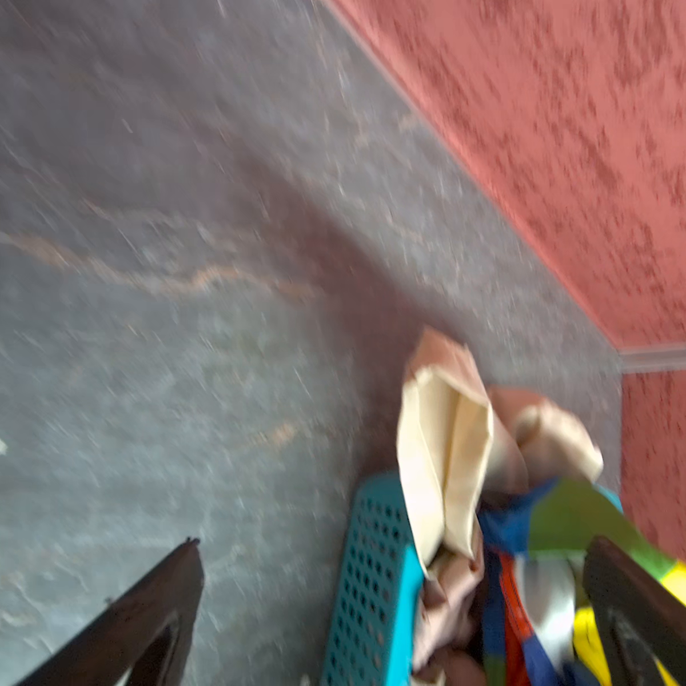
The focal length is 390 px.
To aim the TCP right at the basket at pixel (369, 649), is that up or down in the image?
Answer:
Down
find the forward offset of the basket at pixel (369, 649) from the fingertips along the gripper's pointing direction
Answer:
0.067 metres
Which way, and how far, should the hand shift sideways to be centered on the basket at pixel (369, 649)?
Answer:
0.013 metres to the left
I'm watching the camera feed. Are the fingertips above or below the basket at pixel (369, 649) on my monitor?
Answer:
Above
